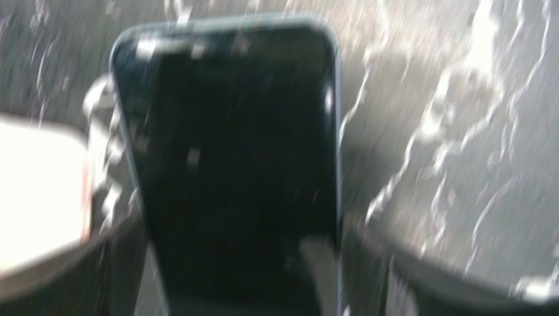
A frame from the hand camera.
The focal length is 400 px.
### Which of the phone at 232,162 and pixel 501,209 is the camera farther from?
Pixel 501,209.

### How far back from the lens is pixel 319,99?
12.6 centimeters.

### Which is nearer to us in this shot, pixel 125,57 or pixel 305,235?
Pixel 125,57.

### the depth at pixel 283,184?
13.6 centimeters.

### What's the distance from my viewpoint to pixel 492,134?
15.2 centimeters.

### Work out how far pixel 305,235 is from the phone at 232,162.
3.8 centimeters.

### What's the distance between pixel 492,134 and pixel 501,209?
3.0 centimeters.

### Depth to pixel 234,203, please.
13.8 centimeters.

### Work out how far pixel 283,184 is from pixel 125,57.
6.5 centimeters.

